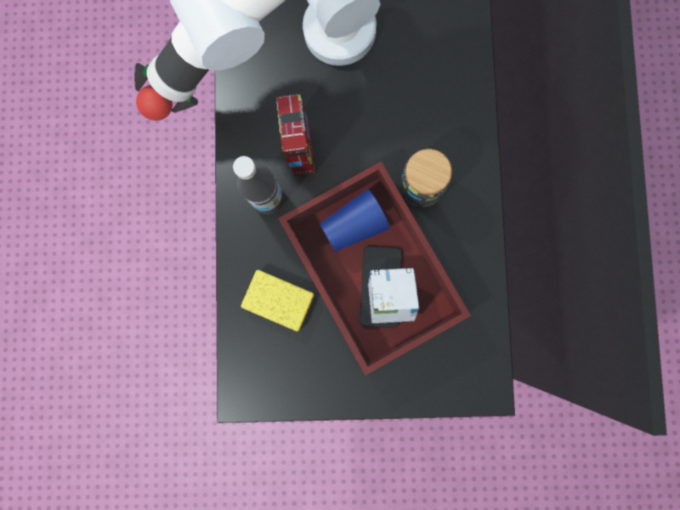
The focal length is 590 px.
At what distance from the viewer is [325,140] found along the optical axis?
1098mm

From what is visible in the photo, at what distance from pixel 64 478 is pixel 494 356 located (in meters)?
1.466

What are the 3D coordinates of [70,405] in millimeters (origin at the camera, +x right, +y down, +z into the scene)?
(-842, 469, 1860)

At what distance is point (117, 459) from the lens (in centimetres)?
183.7

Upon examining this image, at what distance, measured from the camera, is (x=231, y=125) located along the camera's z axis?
3.633 feet

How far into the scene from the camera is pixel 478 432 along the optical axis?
1808mm

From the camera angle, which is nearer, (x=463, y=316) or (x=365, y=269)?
(x=463, y=316)

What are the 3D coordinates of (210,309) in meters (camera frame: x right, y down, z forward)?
(-0.409, 0.173, 1.876)

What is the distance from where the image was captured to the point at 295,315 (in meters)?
1.034

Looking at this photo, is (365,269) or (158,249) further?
(158,249)

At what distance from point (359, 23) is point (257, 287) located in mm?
482

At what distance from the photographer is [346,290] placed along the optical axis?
1065mm

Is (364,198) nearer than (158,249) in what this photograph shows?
Yes

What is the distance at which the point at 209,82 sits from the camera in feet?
6.413

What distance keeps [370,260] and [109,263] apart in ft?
3.796

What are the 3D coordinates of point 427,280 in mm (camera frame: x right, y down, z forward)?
(157, 45, 1061)

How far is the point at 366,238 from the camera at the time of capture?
1.029 m

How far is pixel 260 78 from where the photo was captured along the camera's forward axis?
1.115 metres

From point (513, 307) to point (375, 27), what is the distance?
3.017ft

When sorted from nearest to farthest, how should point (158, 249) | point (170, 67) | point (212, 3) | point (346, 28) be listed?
point (212, 3) → point (170, 67) → point (346, 28) → point (158, 249)

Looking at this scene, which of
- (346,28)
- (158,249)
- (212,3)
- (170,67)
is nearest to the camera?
(212,3)

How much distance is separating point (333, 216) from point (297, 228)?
0.091 metres

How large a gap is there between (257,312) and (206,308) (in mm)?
888
